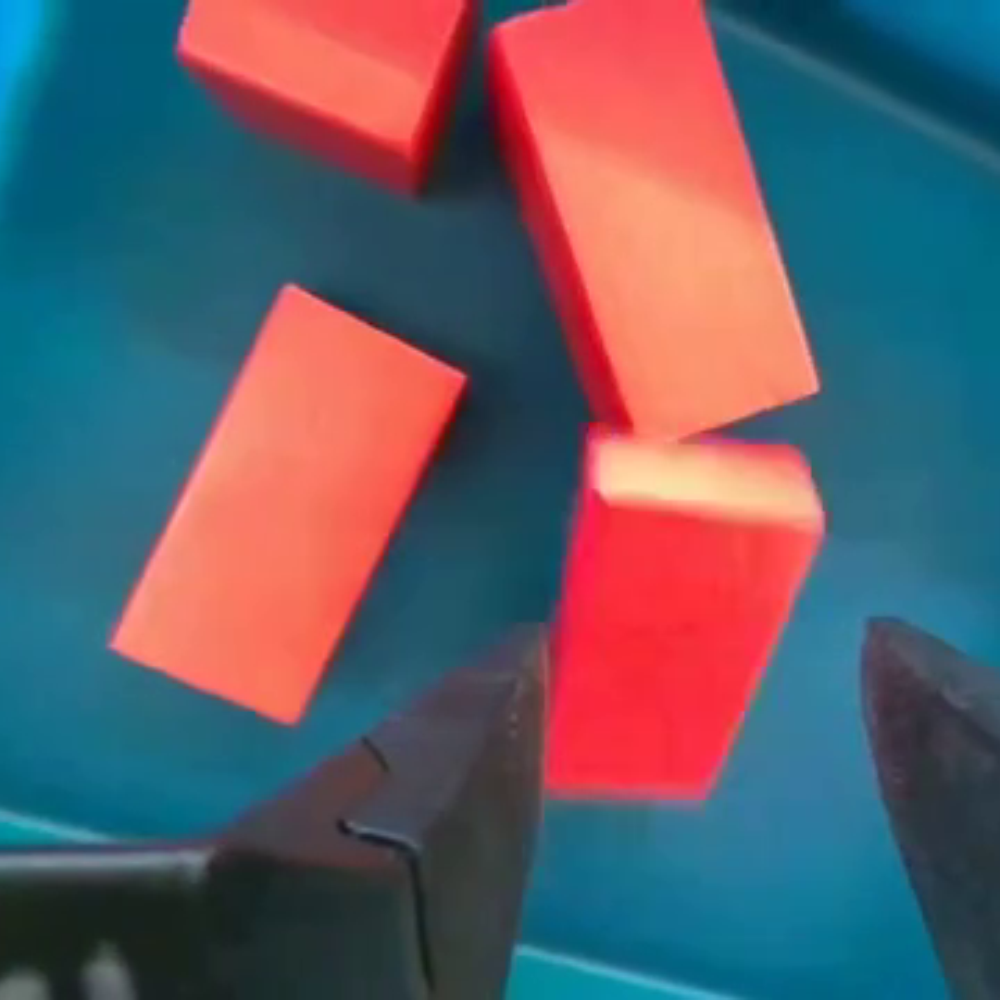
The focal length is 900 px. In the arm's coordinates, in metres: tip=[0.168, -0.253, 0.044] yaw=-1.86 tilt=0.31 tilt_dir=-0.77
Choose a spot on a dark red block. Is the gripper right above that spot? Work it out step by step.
Dark red block: at (679, 612)
Going straight down, the gripper lands at: (696, 635)
Error right in the picture ≈ -0.002 m
Error up in the picture ≈ 0.004 m
Picture right, in the arm's axes = (cos(yaw), sin(yaw)) = (cos(-1.86), sin(-1.86)) = (-0.285, -0.958)
Picture up, in the arm's axes = (-sin(yaw), cos(yaw)) = (0.958, -0.285)
Move = error right × picture right + error up × picture up = -0.002 × (-0.285, -0.958) + 0.004 × (0.958, -0.285) = (0.004, 0.001) m
Target = tip + move = (0.168, -0.253) + (0.004, 0.001) = (0.172, -0.252) m
Distance to move = √(0.004² + 0.001²) = 0.004 m
Lined up (within 0.02 m)? 0.004 < 0.02, so yes
